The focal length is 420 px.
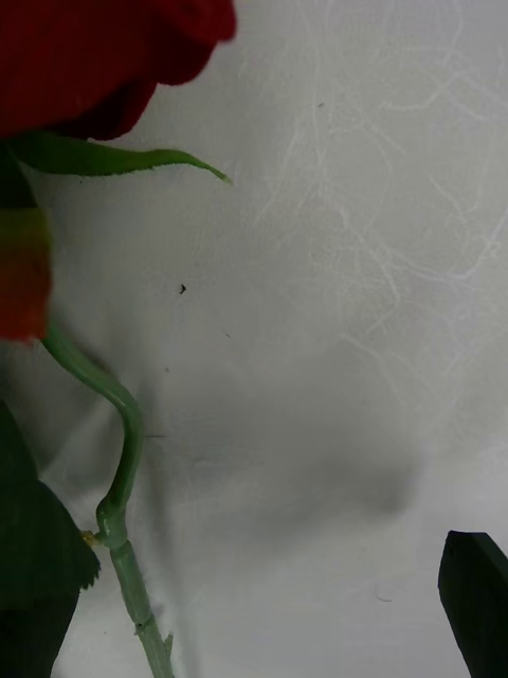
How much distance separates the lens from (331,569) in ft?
0.417

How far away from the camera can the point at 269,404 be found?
0.103m

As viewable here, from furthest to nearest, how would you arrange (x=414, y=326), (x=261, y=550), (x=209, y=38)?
(x=261, y=550) → (x=414, y=326) → (x=209, y=38)

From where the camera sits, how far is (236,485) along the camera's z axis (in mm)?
113

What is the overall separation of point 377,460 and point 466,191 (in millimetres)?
69

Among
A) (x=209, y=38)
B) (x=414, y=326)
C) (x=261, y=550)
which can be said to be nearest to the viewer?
(x=209, y=38)

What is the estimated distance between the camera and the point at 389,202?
0.085 meters

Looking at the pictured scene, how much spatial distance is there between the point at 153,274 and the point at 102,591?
0.103 metres

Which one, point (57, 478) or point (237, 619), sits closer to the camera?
point (57, 478)

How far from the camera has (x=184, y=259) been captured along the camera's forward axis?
88 millimetres

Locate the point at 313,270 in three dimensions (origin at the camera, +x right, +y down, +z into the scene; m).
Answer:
(0.014, -0.015, 0.090)

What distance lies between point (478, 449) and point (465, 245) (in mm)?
57

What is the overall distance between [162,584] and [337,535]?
0.056 m

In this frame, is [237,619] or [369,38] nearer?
[369,38]

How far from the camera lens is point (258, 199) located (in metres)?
0.084

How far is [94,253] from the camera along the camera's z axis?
0.287ft

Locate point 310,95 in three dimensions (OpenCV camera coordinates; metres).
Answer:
(0.012, -0.046, 0.077)

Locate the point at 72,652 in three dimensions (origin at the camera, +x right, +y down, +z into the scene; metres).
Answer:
(-0.059, 0.105, 0.139)

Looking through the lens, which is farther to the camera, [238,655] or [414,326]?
[238,655]

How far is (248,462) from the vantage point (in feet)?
0.361

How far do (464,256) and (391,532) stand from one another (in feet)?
0.267

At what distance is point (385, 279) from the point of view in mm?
92

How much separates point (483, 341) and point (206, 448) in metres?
0.073
